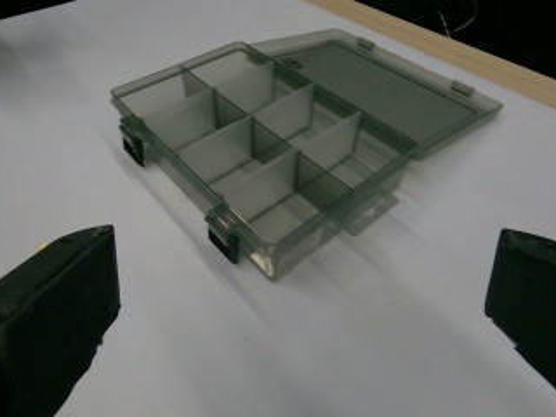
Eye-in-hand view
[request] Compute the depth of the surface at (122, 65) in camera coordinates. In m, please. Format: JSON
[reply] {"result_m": 0.400}
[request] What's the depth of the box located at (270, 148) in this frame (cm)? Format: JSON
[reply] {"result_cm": 27.3}
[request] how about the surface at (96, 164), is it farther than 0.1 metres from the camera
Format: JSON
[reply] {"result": true}
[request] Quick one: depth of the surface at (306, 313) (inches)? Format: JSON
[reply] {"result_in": 8.6}
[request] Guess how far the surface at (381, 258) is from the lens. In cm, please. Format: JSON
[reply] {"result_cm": 24.4}
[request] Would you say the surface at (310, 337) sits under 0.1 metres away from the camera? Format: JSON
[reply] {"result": false}
